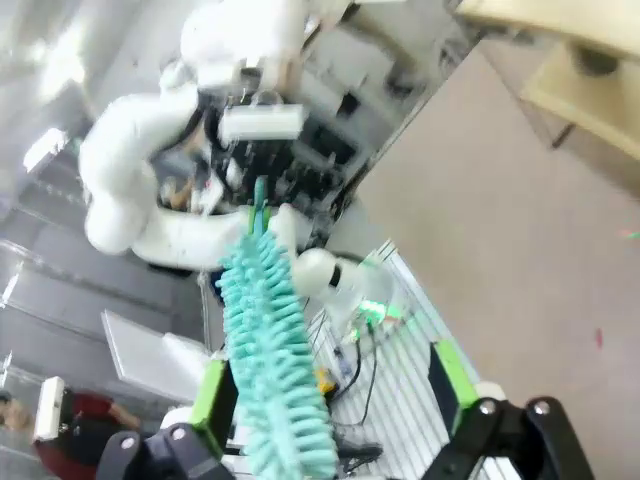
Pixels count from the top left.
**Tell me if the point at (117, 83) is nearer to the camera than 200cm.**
No

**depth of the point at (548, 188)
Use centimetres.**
54.1cm, roughly.

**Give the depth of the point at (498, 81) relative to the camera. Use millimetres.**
Its depth is about 707mm.

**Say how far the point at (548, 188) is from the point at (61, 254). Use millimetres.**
3909mm or so.

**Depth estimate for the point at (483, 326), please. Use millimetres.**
It's roughly 555mm from the lens.

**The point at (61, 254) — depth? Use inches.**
117.7in.

